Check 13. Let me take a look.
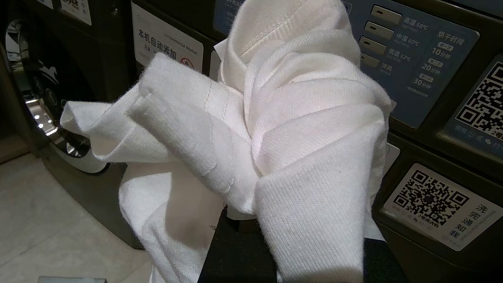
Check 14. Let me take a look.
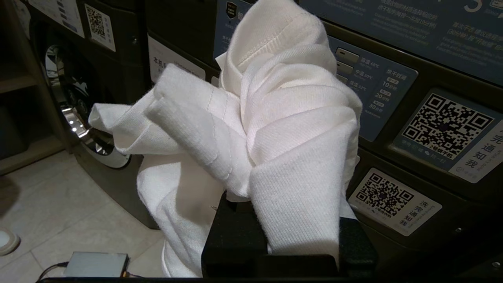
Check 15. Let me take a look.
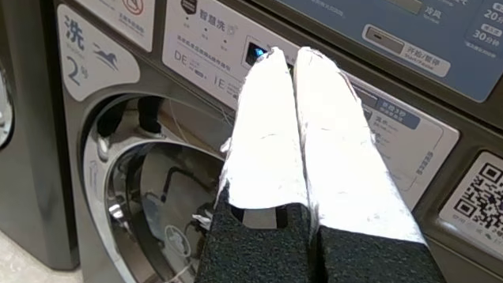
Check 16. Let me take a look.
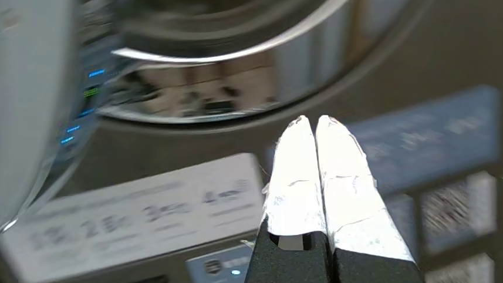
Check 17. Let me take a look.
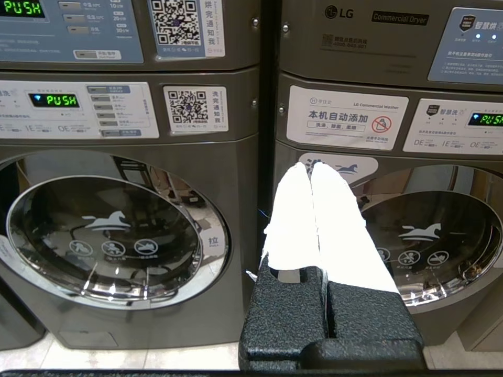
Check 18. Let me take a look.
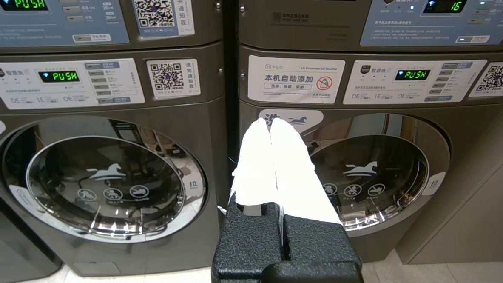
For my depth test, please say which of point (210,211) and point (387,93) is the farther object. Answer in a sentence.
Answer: Point (210,211) is further.
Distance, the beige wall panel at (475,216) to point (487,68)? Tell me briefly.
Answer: Roughly 71.3 centimeters.
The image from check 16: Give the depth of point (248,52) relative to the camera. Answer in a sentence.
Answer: I'd say 39.9 centimeters.
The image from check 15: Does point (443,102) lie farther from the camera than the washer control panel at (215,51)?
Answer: No.
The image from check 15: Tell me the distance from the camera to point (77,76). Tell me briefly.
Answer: Maybe 67.8 centimeters.
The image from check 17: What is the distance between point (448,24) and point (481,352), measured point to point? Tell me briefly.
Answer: Roughly 129.0 centimeters in a straight line.
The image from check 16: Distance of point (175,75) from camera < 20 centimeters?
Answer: No.
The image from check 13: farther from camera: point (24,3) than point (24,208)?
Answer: No.
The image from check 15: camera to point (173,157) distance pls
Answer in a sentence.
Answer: The depth is 66.3 centimeters.
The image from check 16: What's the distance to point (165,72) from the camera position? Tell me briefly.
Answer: Around 38.9 centimeters.
